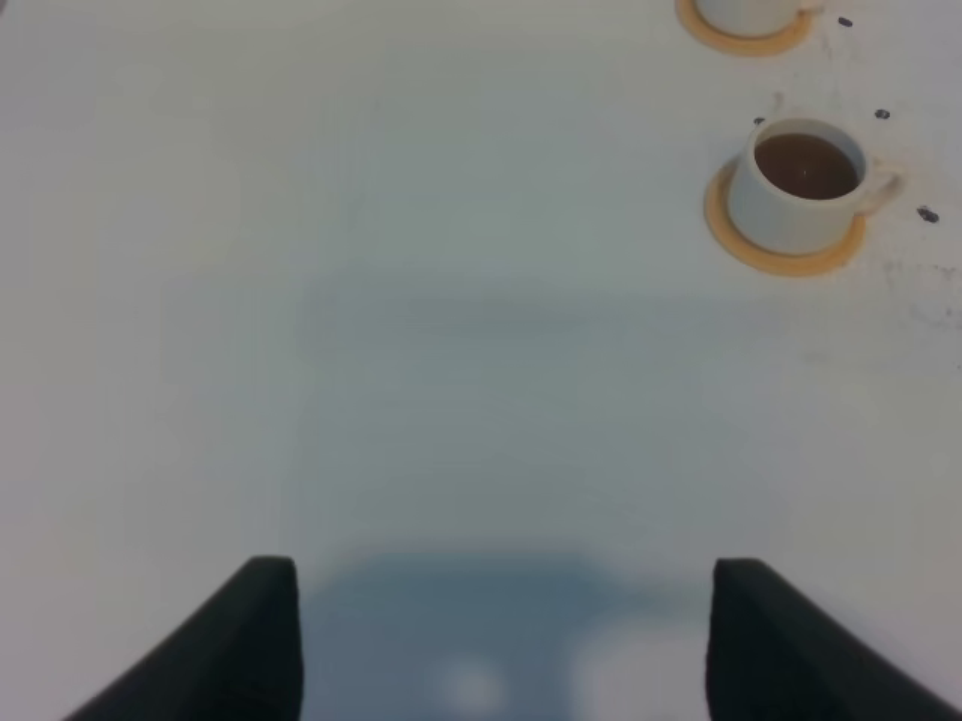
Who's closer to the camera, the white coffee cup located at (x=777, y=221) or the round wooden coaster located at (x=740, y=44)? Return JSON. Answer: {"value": "white coffee cup"}
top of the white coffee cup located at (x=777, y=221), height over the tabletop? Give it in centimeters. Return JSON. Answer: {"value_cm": 4.0}
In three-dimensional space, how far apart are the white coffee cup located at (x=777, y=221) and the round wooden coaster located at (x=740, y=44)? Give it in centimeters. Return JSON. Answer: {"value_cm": 14.0}
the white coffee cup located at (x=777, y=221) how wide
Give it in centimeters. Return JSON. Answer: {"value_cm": 5.3}
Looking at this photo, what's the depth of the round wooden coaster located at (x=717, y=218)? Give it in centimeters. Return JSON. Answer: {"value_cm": 41.2}
